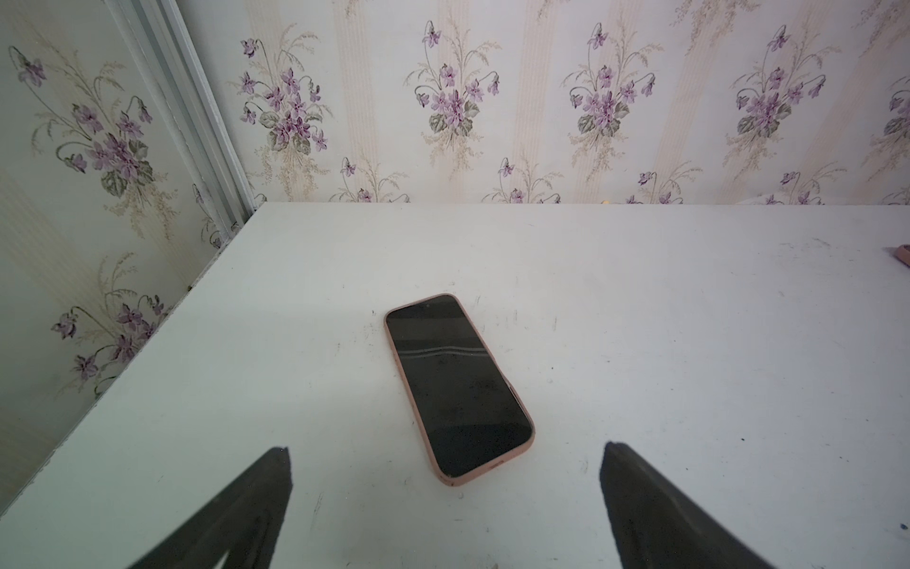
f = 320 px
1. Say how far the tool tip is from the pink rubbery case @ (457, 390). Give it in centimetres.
About 14.9 cm
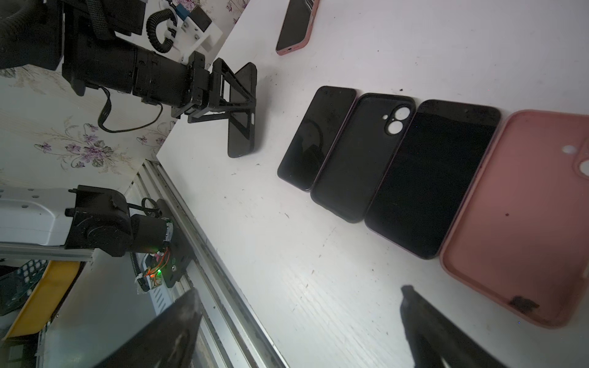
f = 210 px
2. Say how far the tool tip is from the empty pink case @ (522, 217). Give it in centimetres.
About 19.5 cm
